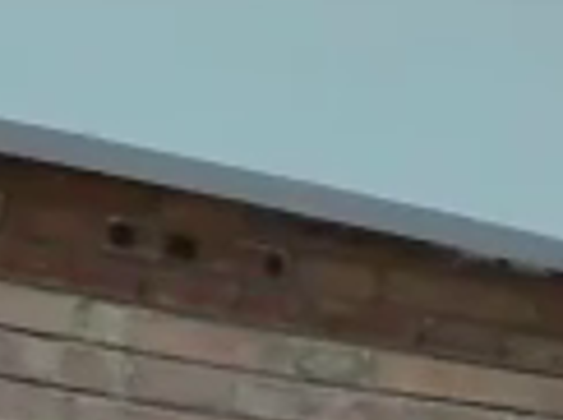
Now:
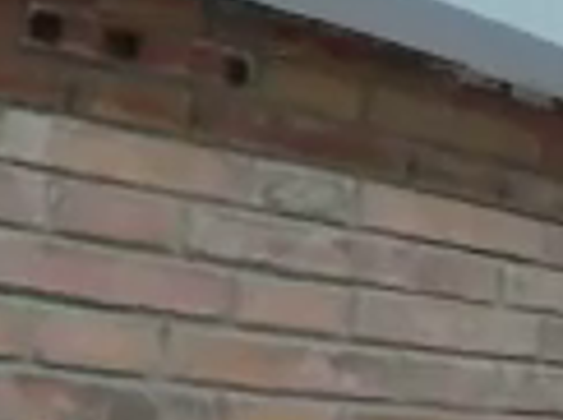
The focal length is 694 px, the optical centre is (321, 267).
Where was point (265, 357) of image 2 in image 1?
out of view
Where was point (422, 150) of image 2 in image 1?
[430, 322]
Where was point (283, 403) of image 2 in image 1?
out of view
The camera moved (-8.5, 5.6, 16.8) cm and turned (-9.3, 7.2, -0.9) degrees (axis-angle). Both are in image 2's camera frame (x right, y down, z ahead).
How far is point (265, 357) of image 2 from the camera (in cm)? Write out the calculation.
Same point in image 1: out of view, so can't triangulate
Depth by eye ≈ 66.7 cm
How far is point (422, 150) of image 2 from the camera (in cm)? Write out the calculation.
Same point in image 1: (430, 322)
Lens distortion: small
Without the rotation = (430, 322) rotated by (9.3, -7.2, 0.9) degrees = (342, 210)
Parallax in x = 342 - 422 = -80 px
Pixels from centre = 342 - 321 = 21 px
Depth = (focal length * move right - pixels from centre * move ahead) / parallax = (694 * (-8.5) - 21 * 16.8) / (-80) = (-5899 - 352.8) / (-80) = -6251.8 / (-80) = 78.1 cm
